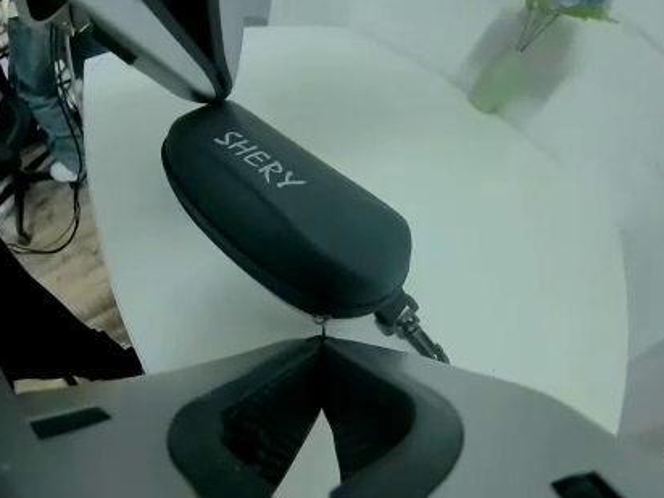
Looking at the case seen at (289, 219), how wide is it?
Answer: The case seen at (289, 219) measures 7.2 centimetres across.
